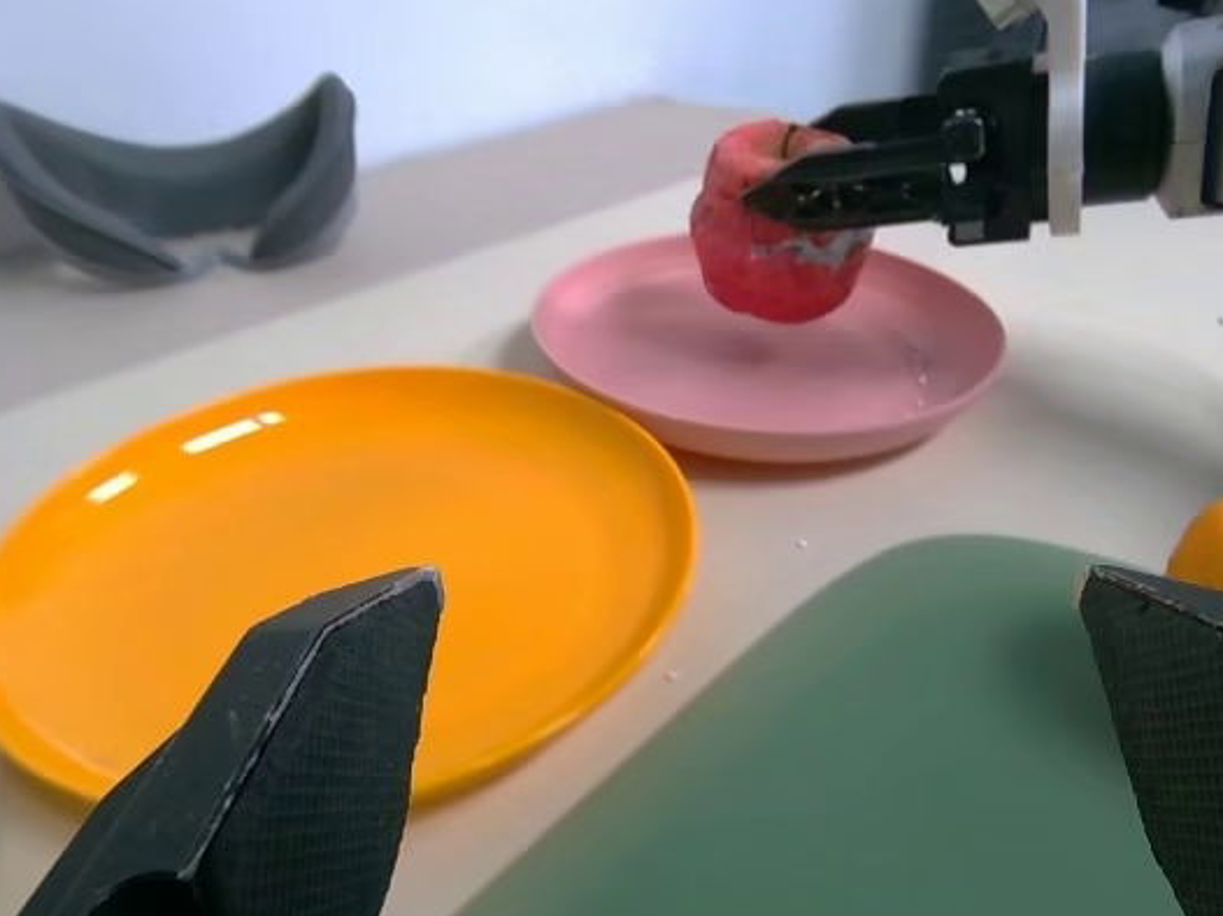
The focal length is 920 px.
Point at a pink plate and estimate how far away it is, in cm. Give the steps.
Position in the image: (859, 382)
Edge pixels: (536, 333), (995, 371)
Apparent span = √((995 − 536)² + (371 − 333)²) = 461 px
Physical span ≈ 17.7 cm
Distance = focal length × physical span / apparent span = 920 × 17.7 / 461 = 35.3 cm
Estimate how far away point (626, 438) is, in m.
0.303
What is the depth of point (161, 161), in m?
0.488
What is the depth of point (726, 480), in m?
0.318
